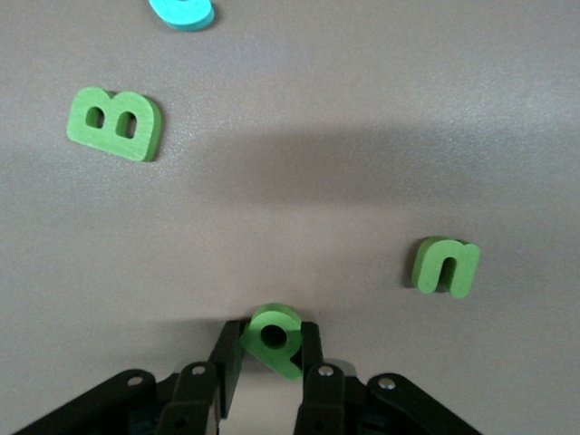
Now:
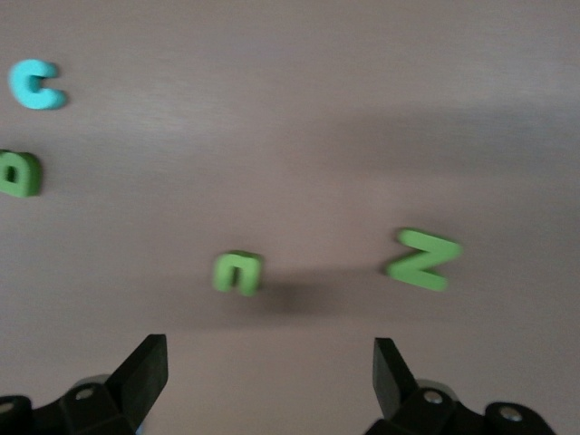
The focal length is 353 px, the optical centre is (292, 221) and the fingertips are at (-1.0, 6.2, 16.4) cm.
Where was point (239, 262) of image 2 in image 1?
[456, 250]
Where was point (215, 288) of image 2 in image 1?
[419, 289]
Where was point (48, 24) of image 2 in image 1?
out of view
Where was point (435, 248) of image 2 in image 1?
out of view
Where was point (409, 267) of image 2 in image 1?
out of view
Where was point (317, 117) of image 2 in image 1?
out of view
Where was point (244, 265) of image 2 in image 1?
[462, 254]
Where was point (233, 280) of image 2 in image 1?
[440, 278]
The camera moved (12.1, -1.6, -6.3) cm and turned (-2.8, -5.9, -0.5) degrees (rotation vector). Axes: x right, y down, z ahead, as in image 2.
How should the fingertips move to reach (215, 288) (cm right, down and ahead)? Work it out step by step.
Same point in image 1: (419, 289)
Lens distortion: small
Without the rotation = (419, 289) rotated by (2.8, 5.9, 0.5) degrees = (460, 275)
Disparity in x = 460 - 215 = 245 px
Pixels from centre = 460 - 292 = 168 px
Depth = (focal length · move right - pixels from centre · move ahead) / disparity = (353 · 12.1 - 168 · (-6.3)) / 245 = (4271.3 - (-1058.4)) / 245 = 5329.7 / 245 = 21.8 cm
Right of the camera = (x - centre x) · depth / focal length = (215 - 292) · 21.8 / 353 = -4.8 cm
Down from the camera = (y - centre y) · depth / focal length = (288 - 221) · 21.8 / 353 = 4.1 cm
From the fingertips = (right, down, depth) - fingertips = (-4.8, 4.1, 21.8) - (-1.0, 6.2, 16.4) = (-3.8, -2.1, 5.4) cm
Is that point where the fingertips would close? no
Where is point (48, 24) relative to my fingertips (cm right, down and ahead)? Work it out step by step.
Same point in image 1: out of view, so can't triangulate
Depth by eye ≈ 18.3 cm
Right of the camera ≈ -12.8 cm
Down from the camera ≈ -10.4 cm
From the fingertips = (right, down, depth) - fingertips = (-12.8, -10.4, 18.3) - (-1.0, 6.2, 16.4) = (-11.8, -16.6, 1.9) cm
Is that point where the fingertips would close? no
